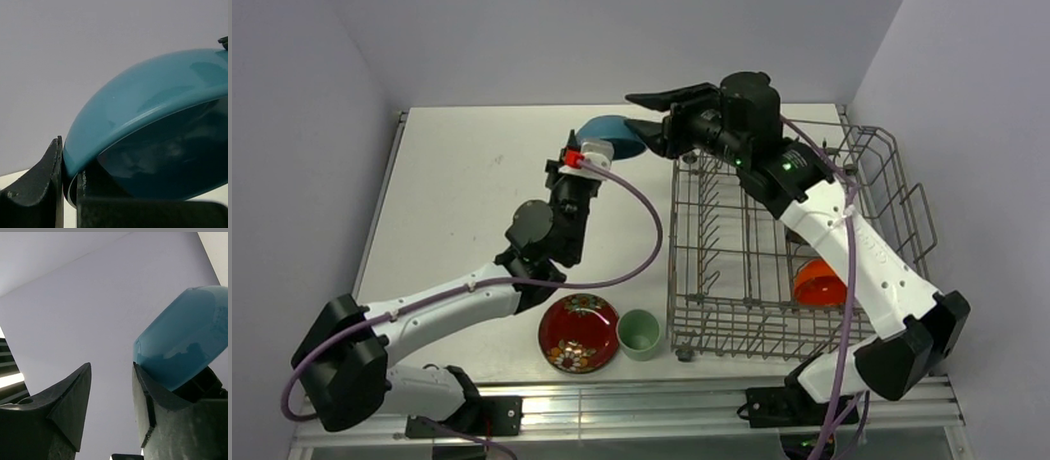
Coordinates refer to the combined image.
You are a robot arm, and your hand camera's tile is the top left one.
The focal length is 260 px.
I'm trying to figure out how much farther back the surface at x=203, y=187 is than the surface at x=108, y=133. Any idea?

Approx. 7.9 centimetres.

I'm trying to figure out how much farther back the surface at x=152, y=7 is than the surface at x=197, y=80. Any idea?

Approx. 41.8 centimetres.

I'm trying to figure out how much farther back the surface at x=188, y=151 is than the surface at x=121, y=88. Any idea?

Approx. 7.5 centimetres.

